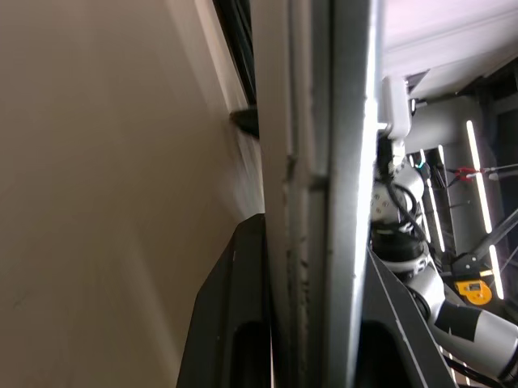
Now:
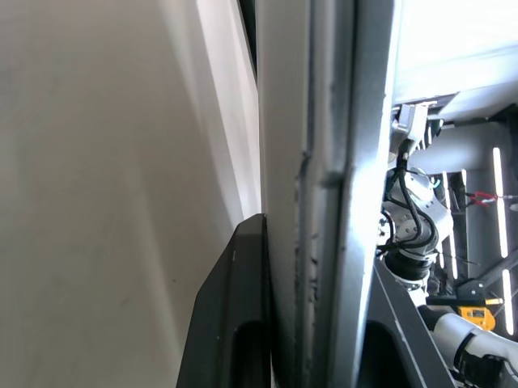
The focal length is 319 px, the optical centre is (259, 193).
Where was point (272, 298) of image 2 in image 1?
on the gripper
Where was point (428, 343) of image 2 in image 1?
on the gripper
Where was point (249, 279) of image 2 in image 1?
on the gripper
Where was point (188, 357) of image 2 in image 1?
on the gripper
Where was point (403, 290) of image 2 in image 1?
on the gripper
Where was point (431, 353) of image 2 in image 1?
on the gripper
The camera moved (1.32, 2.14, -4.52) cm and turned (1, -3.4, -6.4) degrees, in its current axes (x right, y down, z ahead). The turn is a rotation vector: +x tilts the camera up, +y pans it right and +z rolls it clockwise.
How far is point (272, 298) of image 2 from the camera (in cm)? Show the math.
Match in image 1: it moves with the camera, so can't triangulate
Estimated depth: about 6.4 cm
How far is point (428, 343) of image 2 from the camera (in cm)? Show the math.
Match in image 1: it moves with the camera, so can't triangulate
Estimated depth: about 6.1 cm
